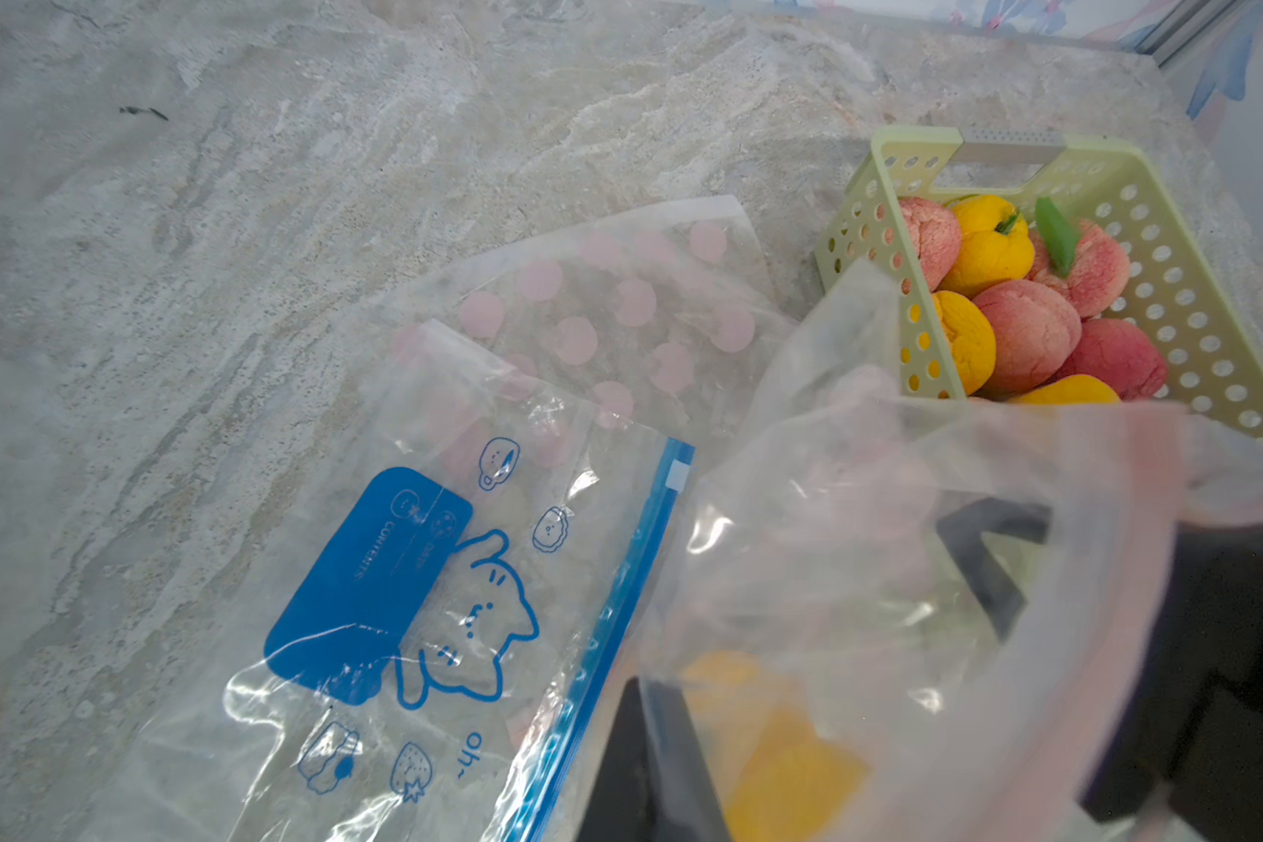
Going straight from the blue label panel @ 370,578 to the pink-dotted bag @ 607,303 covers 0.178 m.
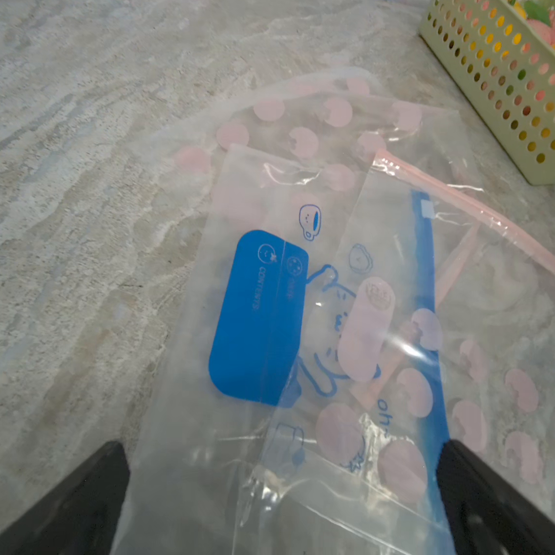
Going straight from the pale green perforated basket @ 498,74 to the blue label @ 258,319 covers 0.365 m.
